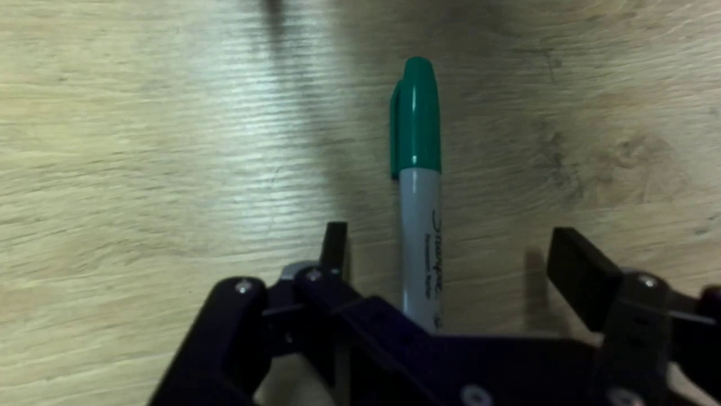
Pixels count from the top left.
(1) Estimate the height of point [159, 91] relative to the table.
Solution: 0 mm
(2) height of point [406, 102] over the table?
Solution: 17 mm
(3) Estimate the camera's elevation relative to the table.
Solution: 179 mm
